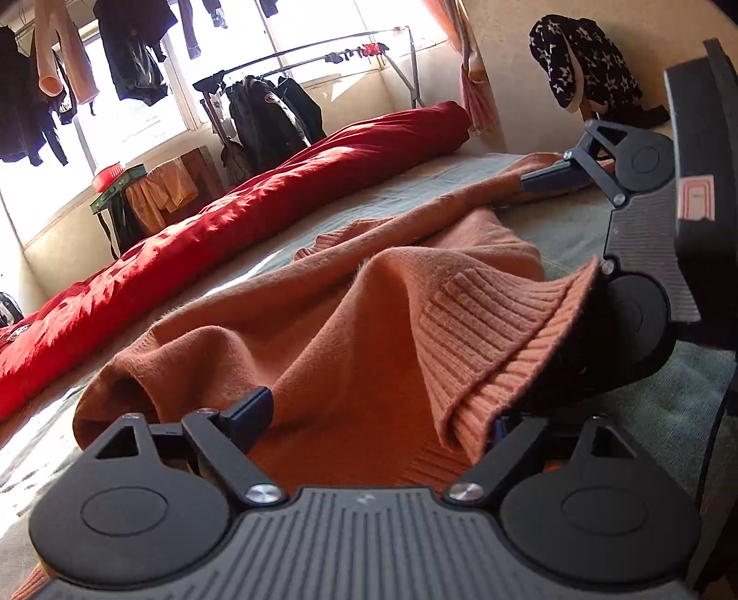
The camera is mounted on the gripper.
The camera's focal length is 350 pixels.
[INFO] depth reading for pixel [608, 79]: 79 cm
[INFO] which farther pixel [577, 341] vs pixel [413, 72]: pixel [413, 72]
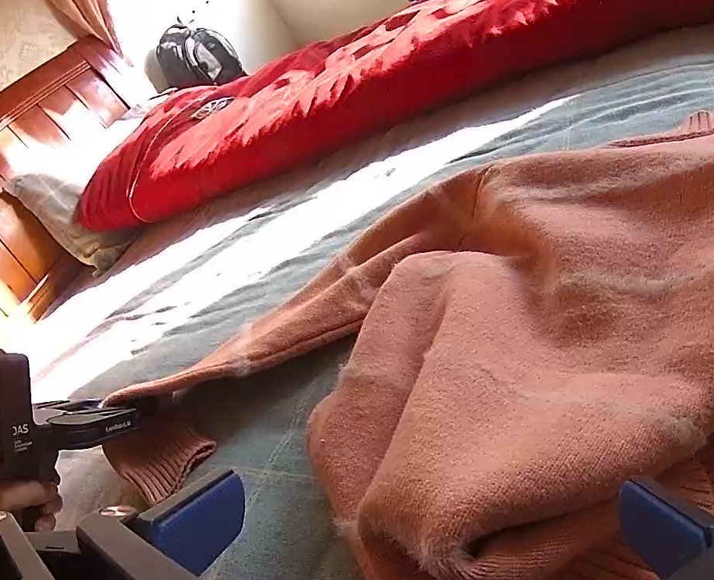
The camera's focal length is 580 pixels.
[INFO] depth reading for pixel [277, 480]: 37 cm
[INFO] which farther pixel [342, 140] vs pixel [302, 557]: pixel [342, 140]
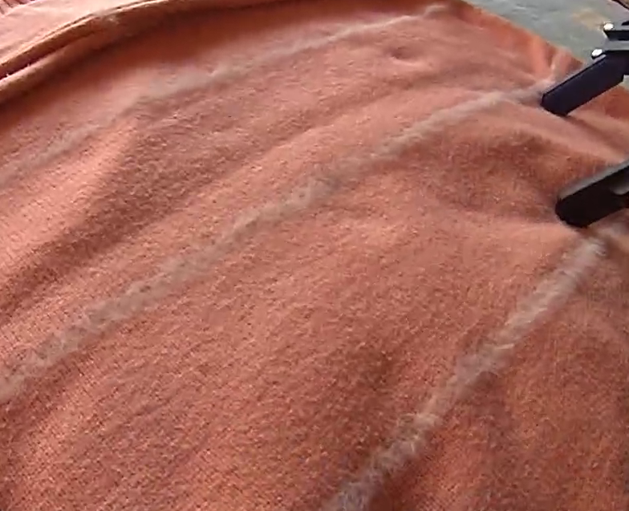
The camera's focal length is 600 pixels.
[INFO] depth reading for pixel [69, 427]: 14 cm
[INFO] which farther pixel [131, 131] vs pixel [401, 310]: pixel [131, 131]
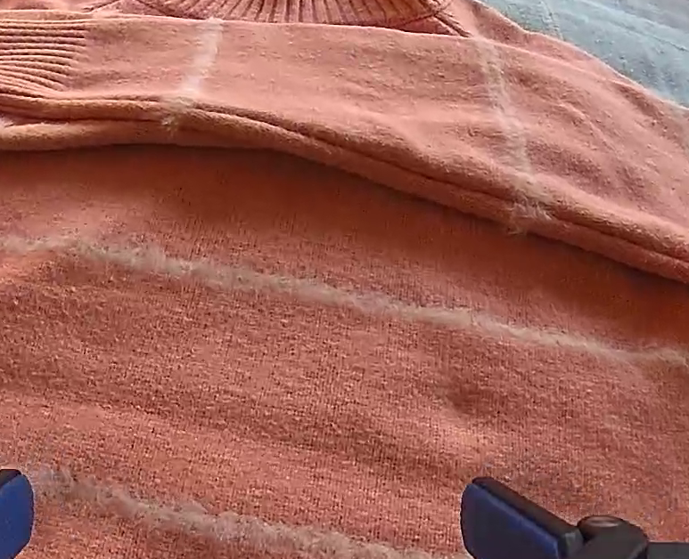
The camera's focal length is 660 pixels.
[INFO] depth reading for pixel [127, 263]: 23 cm
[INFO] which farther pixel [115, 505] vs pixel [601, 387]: pixel [601, 387]
